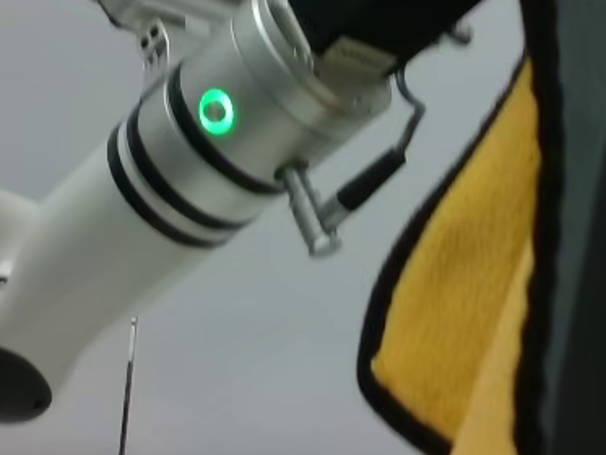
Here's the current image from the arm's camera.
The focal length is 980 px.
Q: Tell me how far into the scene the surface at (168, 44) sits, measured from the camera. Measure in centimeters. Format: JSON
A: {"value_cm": 33.3}
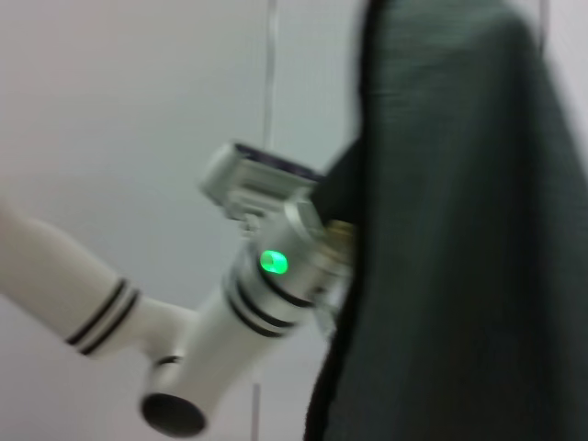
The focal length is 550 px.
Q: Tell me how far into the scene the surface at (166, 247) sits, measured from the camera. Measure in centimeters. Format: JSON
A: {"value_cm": 73.1}
